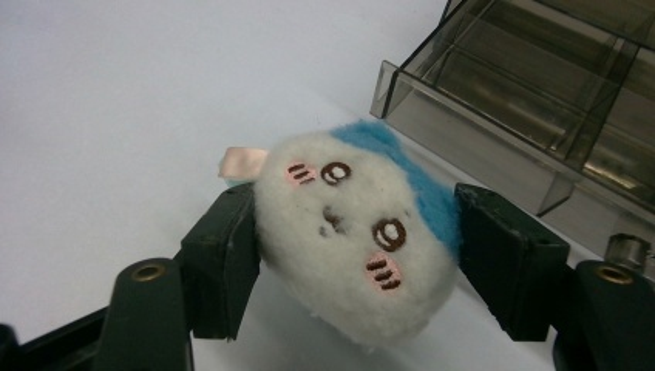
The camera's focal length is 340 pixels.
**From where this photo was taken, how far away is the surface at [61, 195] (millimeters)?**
154 millimeters.

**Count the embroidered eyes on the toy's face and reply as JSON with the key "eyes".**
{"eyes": 2}

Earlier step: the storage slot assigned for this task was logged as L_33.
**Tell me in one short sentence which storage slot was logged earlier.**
The storage slot logged earlier was L_33.

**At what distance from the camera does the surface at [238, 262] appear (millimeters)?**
68 millimeters.

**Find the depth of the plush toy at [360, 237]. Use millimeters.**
68 millimeters.

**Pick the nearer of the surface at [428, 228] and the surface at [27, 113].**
The surface at [428, 228].

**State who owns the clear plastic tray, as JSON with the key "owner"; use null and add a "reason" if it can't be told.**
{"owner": null, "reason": "The photo can't show who owns the tray."}

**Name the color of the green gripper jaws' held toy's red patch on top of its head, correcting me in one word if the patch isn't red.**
Blue

